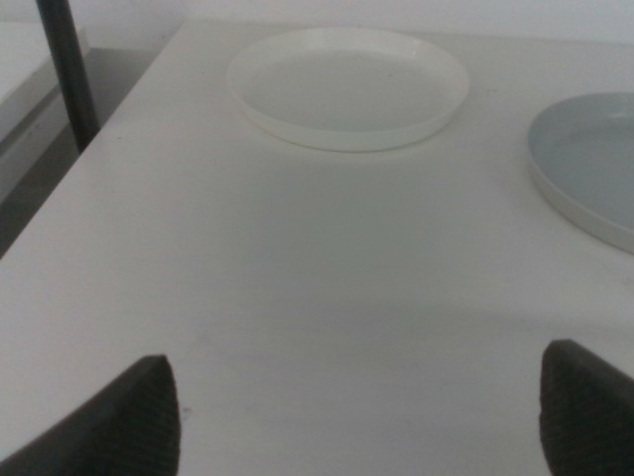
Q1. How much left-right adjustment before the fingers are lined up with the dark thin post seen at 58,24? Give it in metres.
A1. left 0.176 m

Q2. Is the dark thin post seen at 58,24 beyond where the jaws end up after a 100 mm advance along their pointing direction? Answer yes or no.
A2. yes

